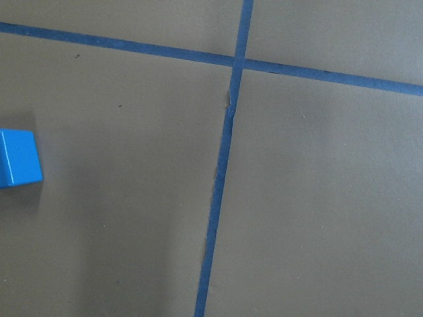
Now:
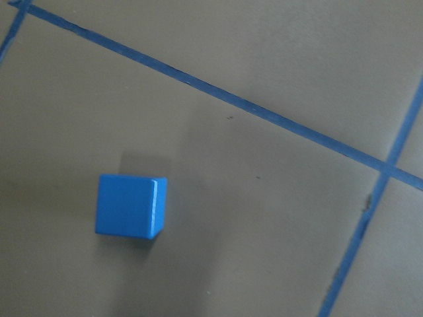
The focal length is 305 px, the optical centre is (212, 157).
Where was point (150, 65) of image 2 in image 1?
out of view
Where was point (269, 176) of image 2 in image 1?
[130, 101]
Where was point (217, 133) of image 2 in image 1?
[69, 74]
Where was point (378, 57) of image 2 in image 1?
out of view
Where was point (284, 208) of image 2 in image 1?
[152, 127]
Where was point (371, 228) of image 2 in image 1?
[237, 122]
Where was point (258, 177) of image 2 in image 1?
[120, 105]
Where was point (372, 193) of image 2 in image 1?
[229, 89]
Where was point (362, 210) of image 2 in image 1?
[224, 108]
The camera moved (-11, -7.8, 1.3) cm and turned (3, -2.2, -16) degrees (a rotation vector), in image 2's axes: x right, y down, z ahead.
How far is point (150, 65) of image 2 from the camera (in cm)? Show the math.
Match in image 1: out of view, so can't triangulate
Depth ≈ 30.8 cm
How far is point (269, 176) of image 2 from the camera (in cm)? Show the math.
Match in image 1: (130, 101)
Lens distortion: small
With the camera's turn undone = (130, 101) rotated by (-3, 2.2, 16) degrees = (159, 99)
Shift in x = 159 - 269 = -110 px
Pixels from centre = 159 - 212 = -53 px
Depth = (focal length × move right - pixels from centre × move ahead) / shift = (305 × (-11) - (-53) × 1.3) / (-110) = (-3355 - (-68.9)) / (-110) = -3286.1 / (-110) = 29.9 cm
